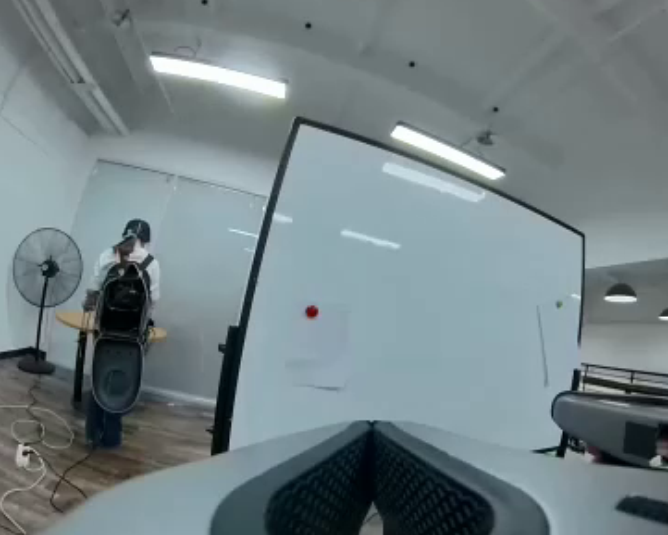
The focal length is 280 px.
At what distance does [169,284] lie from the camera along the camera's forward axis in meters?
2.679

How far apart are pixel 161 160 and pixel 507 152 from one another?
4.143m

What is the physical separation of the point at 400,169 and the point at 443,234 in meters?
0.220

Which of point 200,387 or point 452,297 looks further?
point 200,387

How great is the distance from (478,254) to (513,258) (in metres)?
0.149

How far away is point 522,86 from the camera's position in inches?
84.80

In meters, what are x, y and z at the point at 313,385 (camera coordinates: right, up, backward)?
(-0.054, -0.282, -0.637)

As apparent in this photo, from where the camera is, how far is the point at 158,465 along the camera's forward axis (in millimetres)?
1463

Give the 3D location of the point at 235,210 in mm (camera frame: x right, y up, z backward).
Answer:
(-1039, 605, -2922)

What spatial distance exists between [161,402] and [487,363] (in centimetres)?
306.7

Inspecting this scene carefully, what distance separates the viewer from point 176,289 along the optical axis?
105.87 inches

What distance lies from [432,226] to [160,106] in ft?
11.993

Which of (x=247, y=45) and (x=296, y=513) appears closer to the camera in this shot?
(x=296, y=513)

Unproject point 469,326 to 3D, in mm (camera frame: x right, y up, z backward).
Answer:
(384, -170, -726)

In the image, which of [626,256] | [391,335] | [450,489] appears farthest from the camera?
[626,256]

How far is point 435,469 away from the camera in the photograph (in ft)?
0.208

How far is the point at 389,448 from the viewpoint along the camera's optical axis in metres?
0.086

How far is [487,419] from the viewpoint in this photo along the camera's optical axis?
697 mm

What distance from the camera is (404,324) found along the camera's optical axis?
69.4 cm

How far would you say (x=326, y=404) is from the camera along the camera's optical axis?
63.5cm

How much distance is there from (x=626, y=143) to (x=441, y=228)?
138.84 inches

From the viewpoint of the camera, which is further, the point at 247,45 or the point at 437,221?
the point at 247,45

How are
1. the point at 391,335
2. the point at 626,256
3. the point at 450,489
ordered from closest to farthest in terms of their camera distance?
the point at 450,489, the point at 391,335, the point at 626,256
